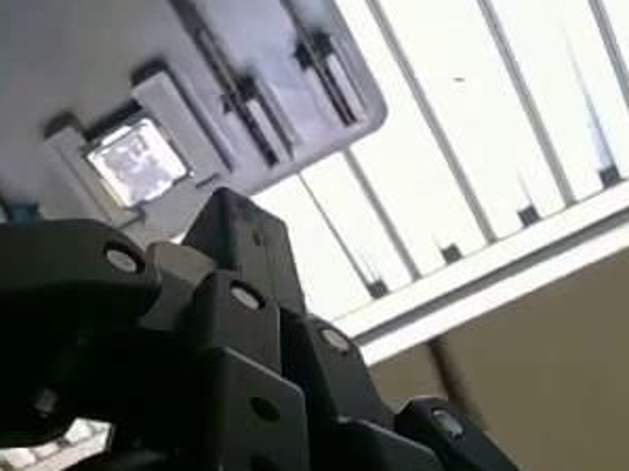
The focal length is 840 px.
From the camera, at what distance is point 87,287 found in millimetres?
99

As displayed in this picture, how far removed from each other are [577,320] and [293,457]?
1.394 metres

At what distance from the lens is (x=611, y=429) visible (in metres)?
1.534

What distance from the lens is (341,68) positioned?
352 millimetres

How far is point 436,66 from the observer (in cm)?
37.1

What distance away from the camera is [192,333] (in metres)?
0.107

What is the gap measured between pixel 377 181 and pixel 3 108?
0.567ft

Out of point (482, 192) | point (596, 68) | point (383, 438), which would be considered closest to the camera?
point (383, 438)

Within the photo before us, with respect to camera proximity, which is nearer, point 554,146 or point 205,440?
point 205,440

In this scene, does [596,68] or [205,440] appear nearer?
[205,440]

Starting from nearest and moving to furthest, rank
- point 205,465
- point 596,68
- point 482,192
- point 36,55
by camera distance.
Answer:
point 205,465 < point 36,55 < point 596,68 < point 482,192

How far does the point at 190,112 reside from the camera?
13.78 inches

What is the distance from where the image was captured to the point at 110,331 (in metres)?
0.104

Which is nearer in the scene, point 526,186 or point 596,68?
point 596,68

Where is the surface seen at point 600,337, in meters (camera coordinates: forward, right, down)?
(1.429, 0.467, 0.169)

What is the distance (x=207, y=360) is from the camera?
0.314 feet

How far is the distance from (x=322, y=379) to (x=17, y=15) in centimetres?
27.4

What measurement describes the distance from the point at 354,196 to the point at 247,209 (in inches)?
9.60

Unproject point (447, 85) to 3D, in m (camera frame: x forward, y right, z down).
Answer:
(0.376, 0.057, -0.066)

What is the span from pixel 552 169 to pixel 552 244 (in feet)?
0.139

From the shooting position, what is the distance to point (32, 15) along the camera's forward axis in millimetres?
332

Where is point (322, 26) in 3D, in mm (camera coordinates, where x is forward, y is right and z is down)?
(347, 3, -86)

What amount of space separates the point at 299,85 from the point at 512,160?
0.357 feet
